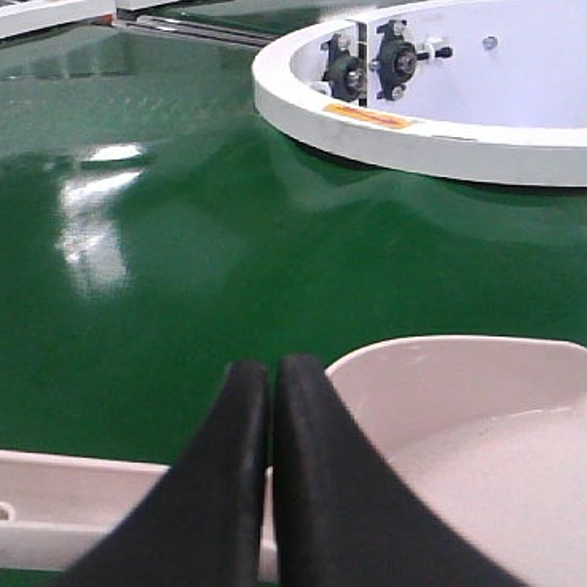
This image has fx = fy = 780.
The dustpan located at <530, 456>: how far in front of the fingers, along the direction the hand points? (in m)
0.162 metres
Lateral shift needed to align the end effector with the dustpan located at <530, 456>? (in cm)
10.8 centimetres right
